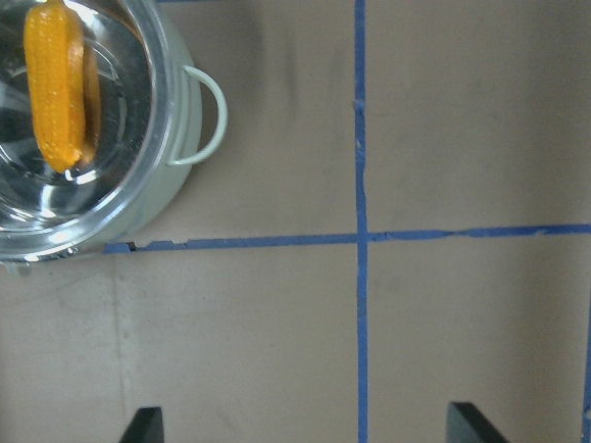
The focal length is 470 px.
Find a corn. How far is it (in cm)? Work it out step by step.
Pixel: (57, 87)
Endpoints: (30, 89), (82, 83)
Span in pixels = sqrt((82 - 30)**2 + (89 - 83)**2) = 52 px
True span ~ 4.0 cm
Depth = focal length * true span / span in pixels = 470 * 4.0 / 52 = 36.2 cm
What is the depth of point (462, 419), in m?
0.133
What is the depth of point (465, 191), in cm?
46.5
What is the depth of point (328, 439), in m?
0.498
